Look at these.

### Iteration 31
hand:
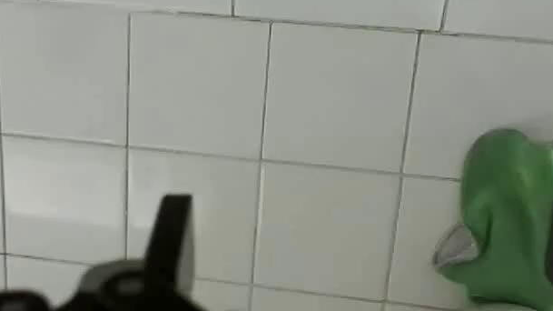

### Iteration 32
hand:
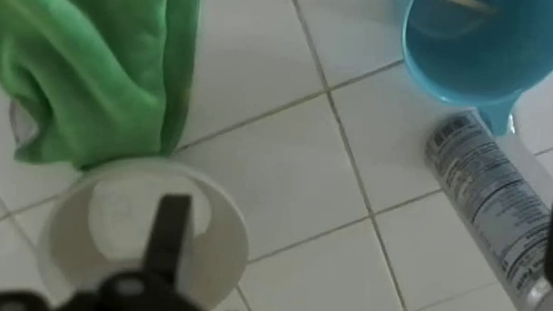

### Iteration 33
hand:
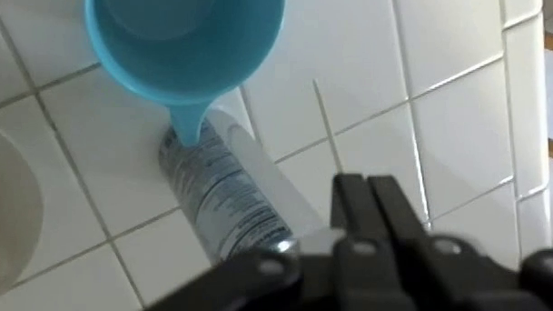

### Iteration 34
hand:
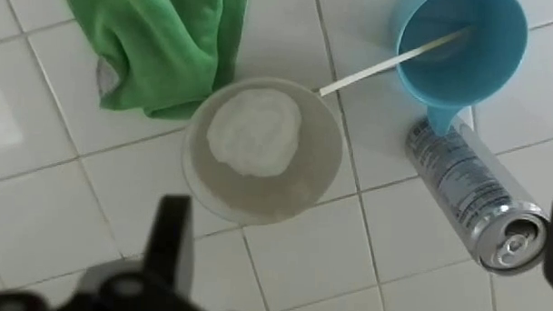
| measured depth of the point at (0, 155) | 54.3cm |
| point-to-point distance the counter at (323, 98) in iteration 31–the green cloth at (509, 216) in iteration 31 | 16.6cm |
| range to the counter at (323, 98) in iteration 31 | 51.9cm |
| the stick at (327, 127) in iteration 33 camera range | 44.4cm |
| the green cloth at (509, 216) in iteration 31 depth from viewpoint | 51.0cm |
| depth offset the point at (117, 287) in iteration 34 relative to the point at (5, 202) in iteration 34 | -45.2cm |
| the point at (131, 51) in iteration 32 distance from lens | 36.9cm |
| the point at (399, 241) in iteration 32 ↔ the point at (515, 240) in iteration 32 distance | 15.9cm |
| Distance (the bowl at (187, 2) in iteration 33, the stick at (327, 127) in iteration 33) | 13.1cm |
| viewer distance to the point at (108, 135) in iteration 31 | 54.5cm |
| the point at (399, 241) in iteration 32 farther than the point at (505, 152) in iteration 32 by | 10.2cm |
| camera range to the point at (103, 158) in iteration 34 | 55.8cm |
